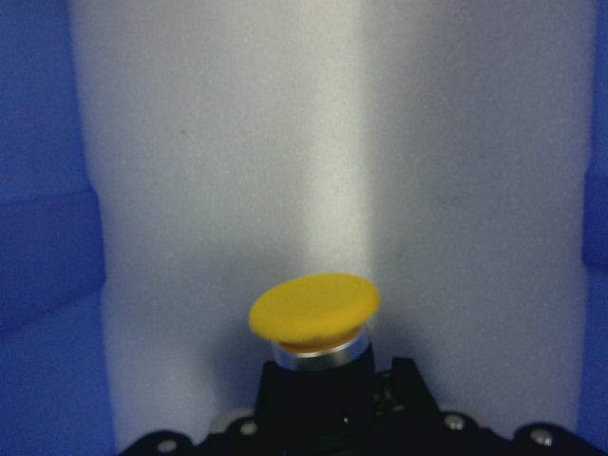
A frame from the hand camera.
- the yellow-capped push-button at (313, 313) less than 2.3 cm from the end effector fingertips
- no
